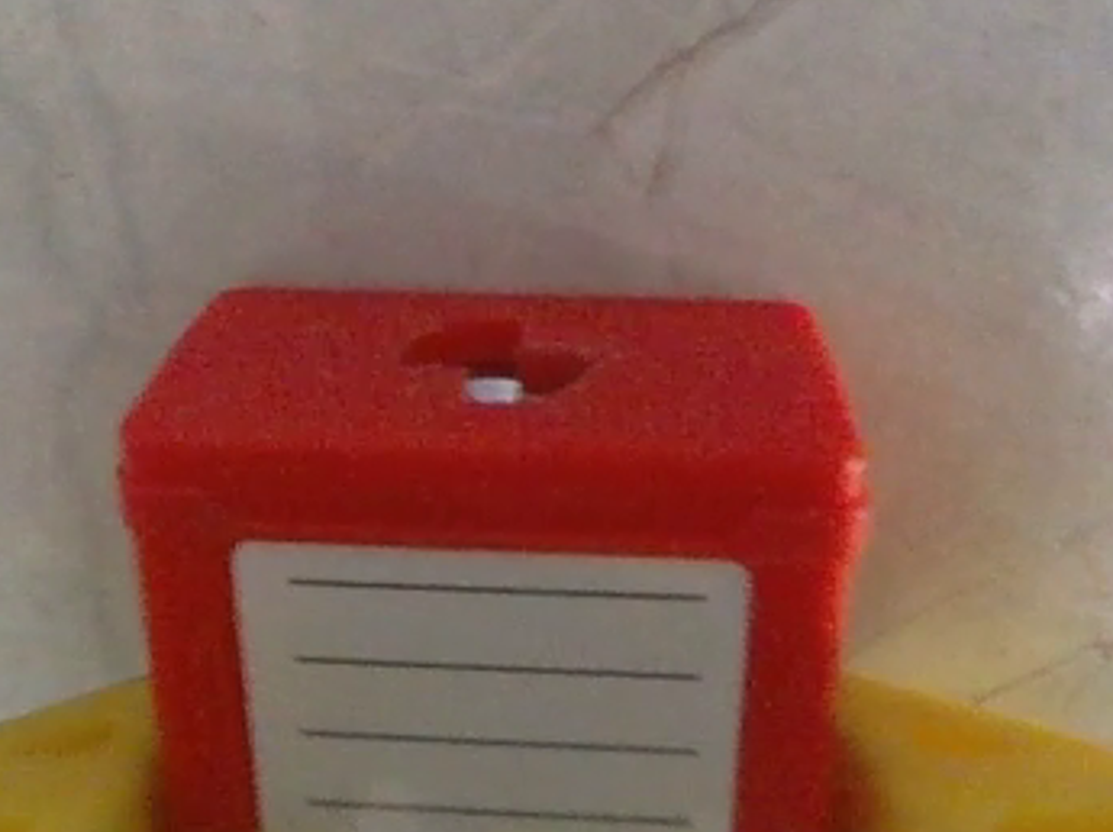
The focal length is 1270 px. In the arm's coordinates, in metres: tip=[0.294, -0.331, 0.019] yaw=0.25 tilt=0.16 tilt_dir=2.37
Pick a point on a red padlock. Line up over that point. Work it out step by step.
Red padlock: pixel (495, 562)
Spot straight below the gripper: (505, 738)
Gap right in the picture ~ 0.001 m
Gap up in the picture ~ 0.027 m
Picture right, in the arm's axes = (cos(yaw), sin(yaw)) = (cos(0.25), sin(0.25)) = (0.969, 0.247)
Picture up, in the arm's axes = (-sin(yaw), cos(yaw)) = (-0.247, 0.969)
Move = gap right * picture right + gap up * picture up = 0.001 * (0.969, 0.247) + 0.027 * (-0.247, 0.969) = (-0.006, 0.026) m
New position = tip + move = (0.294, -0.331) + (-0.006, 0.026) = (0.288, -0.305) m
Length of the move = sqrt((-0.006)**2 + 0.026**2) = 0.027 m
Lined up before the move (within 0.02 m)? 0.027 >= 0.02, so no
